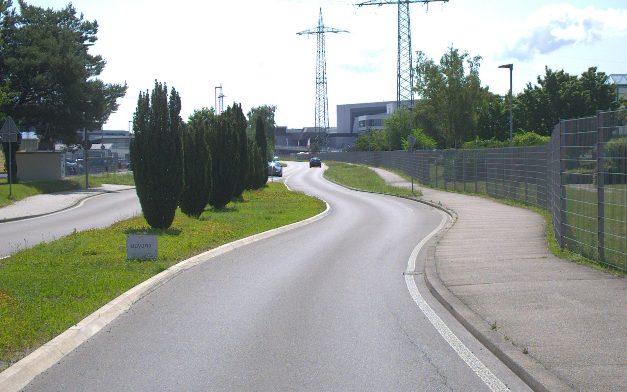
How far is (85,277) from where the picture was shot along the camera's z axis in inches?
595

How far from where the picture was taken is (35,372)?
26.8 feet

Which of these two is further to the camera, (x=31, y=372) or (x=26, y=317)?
(x=26, y=317)

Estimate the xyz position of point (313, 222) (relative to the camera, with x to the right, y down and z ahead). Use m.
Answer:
(0.07, 0.82, 30.09)

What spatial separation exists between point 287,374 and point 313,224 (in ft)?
69.4

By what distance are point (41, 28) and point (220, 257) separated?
153ft

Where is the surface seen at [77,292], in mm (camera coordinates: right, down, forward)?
(-2822, 1205, 13496)

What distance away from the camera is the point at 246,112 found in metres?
45.6

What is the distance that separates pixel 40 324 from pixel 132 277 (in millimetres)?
4797

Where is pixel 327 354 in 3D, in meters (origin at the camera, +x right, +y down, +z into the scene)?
(0.13, 1.32, 9.13)

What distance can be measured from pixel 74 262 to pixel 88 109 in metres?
47.9

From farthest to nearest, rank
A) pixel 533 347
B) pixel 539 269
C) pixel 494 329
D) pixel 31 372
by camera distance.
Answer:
pixel 539 269 > pixel 494 329 > pixel 533 347 > pixel 31 372

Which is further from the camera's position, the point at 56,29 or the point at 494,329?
the point at 56,29

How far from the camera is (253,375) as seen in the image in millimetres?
8350

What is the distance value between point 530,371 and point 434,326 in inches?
108

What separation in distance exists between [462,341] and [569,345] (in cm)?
128

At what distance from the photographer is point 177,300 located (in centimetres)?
1316

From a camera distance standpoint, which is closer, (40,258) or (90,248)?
(40,258)

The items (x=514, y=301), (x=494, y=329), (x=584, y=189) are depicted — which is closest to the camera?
(x=494, y=329)

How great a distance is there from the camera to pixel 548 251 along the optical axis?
704 inches

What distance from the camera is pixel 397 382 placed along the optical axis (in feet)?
26.2

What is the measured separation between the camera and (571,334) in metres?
9.50

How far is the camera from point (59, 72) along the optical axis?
197 ft
